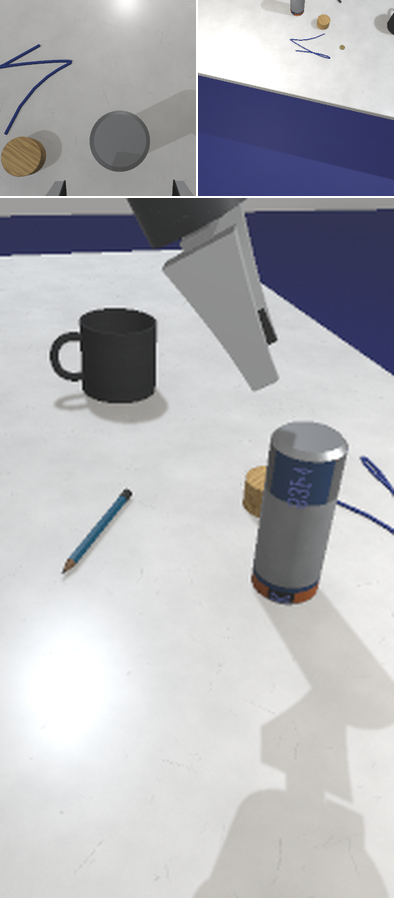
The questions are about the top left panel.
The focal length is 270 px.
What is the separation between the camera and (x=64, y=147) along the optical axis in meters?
0.366

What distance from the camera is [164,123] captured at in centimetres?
36.8

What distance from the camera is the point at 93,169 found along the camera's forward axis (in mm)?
359

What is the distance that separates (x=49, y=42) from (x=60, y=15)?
44mm

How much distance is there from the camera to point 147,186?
0.352 meters

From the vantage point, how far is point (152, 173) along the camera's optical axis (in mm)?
355

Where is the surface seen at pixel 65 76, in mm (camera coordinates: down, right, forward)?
(-31, -45, 387)

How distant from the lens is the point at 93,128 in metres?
0.238

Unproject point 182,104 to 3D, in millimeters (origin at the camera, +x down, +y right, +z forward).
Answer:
(9, 118, 373)

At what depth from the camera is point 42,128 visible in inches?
14.65

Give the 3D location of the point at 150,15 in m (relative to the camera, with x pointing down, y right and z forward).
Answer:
(-0.124, 0.078, 0.403)

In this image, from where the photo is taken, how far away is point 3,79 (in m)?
0.388

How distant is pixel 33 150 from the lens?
1.106ft
